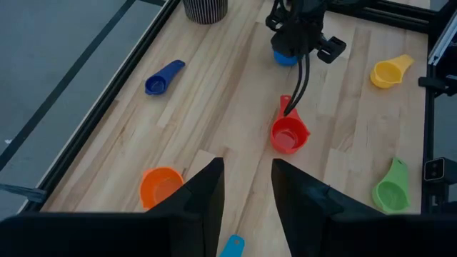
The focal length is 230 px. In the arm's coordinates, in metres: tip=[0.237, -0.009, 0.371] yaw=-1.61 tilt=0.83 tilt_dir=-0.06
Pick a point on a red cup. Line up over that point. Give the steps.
Red cup: pixel (289, 134)
Spot straight below the gripper: (231, 231)
Offset right in the picture ≈ 0.128 m
Offset up in the picture ≈ 0.197 m
Picture right, in the arm's axes = (cos(yaw), sin(yaw)) = (cos(-1.61), sin(-1.61)) = (-0.039, -0.999)
Picture up, in the arm's axes = (-sin(yaw), cos(yaw)) = (0.999, -0.039)
Move = offset right · picture right + offset up · picture up = 0.128 · (-0.039, -0.999) + 0.197 · (0.999, -0.039) = (0.192, -0.136) m
New position = tip + move = (0.237, -0.009) + (0.192, -0.136) = (0.429, -0.145) m
Distance to move = √(0.192² + (-0.136)²) = 0.235 m
Lined up before the move (within 0.02 m)? 0.235 ≥ 0.02, so no
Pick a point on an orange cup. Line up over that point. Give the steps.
Orange cup: pixel (162, 181)
Spot straight below the gripper: (231, 231)
Offset right in the picture ≈ -0.141 m
Offset up in the picture ≈ 0.092 m
Picture right, in the arm's axes = (cos(yaw), sin(yaw)) = (cos(-1.61), sin(-1.61)) = (-0.039, -0.999)
Picture up, in the arm's axes = (-sin(yaw), cos(yaw)) = (0.999, -0.039)
Move = offset right · picture right + offset up · picture up = -0.141 · (-0.039, -0.999) + 0.092 · (0.999, -0.039) = (0.097, 0.137) m
New position = tip + move = (0.237, -0.009) + (0.097, 0.137) = (0.334, 0.128) m
Distance to move = √(0.097² + 0.137²) = 0.168 m
Lined up before the move (within 0.02 m)? 0.168 ≥ 0.02, so no
